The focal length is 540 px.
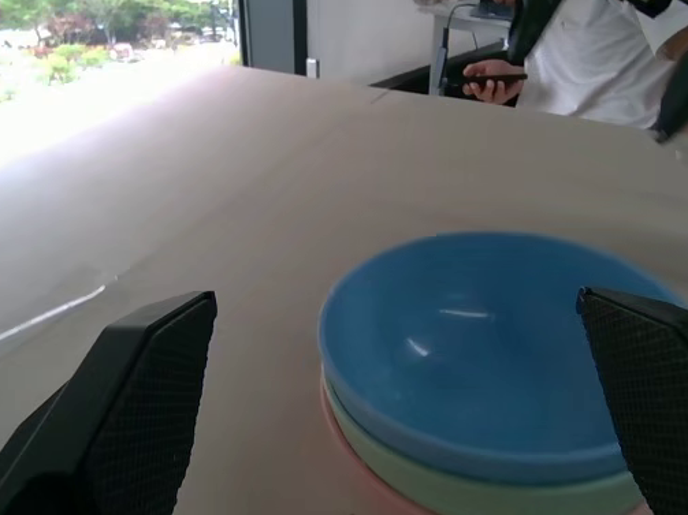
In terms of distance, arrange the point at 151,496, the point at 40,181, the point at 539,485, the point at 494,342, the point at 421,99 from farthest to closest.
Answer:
the point at 421,99 > the point at 40,181 > the point at 494,342 > the point at 539,485 > the point at 151,496

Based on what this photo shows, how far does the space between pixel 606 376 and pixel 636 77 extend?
977 millimetres

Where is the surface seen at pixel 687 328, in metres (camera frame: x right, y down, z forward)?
(0.047, 0.010, 0.073)

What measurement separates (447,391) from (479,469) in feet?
0.309

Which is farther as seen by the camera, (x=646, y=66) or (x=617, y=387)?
(x=646, y=66)

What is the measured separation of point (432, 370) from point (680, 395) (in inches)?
7.12

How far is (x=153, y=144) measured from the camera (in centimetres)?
57.7

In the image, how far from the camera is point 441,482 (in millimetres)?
157

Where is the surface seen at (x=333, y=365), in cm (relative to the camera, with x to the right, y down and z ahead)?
(-0.4, 3.8, 19.1)

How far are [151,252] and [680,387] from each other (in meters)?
0.375

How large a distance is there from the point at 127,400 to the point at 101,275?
339mm

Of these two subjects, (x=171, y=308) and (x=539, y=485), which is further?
(x=539, y=485)

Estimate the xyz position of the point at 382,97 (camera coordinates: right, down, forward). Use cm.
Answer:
(5.3, -22.0, 74.0)

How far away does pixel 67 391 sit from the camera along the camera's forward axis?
66mm

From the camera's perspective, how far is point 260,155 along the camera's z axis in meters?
0.552

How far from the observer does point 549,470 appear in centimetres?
14.7

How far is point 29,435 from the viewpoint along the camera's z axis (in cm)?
6.1

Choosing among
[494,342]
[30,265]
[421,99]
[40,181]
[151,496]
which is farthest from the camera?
[421,99]

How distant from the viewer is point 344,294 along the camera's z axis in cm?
23.1

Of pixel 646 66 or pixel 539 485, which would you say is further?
pixel 646 66

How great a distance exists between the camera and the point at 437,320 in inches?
10.10

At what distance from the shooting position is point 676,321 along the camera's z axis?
0.075m

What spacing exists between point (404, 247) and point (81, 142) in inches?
18.47
